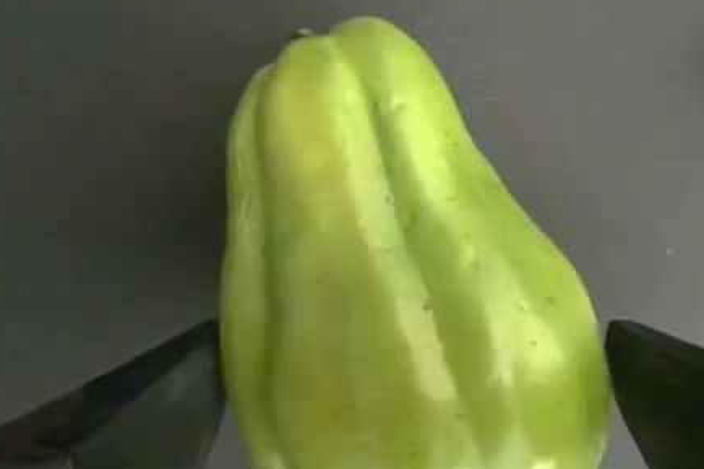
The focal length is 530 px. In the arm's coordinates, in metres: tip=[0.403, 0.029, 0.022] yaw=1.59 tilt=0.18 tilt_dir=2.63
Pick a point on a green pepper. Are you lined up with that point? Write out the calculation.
Green pepper: pixel (393, 268)
Spot straight below the gripper: (423, 343)
Gap right in the image ~ -0.010 m
Gap up in the image ~ 0.021 m
Image right, in the arm's axes = (cos(yaw), sin(yaw)) = (cos(1.59), sin(1.59)) = (-0.019, 1.000)
Image up, in the arm's axes = (-sin(yaw), cos(yaw)) = (-1.000, -0.019)
Move = gap right * image right + gap up * image up = -0.010 * (-0.019, 1.000) + 0.021 * (-1.000, -0.019) = (-0.021, -0.010) m
Target = tip + move = (0.403, 0.029) + (-0.021, -0.010) = (0.382, 0.019) m
Length of the move = sqrt((-0.021)**2 + (-0.010)**2) = 0.023 m
Lined up (within 0.02 m)? 0.023 >= 0.02, so no
